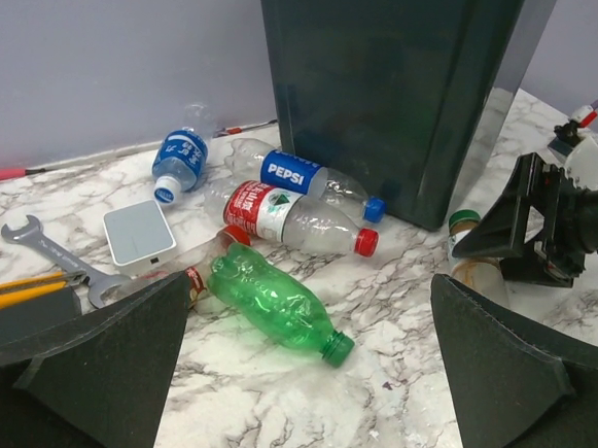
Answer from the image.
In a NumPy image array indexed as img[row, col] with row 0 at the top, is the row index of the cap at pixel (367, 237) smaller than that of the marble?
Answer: Yes.
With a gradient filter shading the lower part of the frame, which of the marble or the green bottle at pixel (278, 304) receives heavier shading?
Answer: The marble.
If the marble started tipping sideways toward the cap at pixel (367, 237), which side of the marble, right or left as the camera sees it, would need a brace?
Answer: Right.
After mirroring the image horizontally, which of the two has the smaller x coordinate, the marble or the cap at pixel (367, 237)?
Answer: The cap.
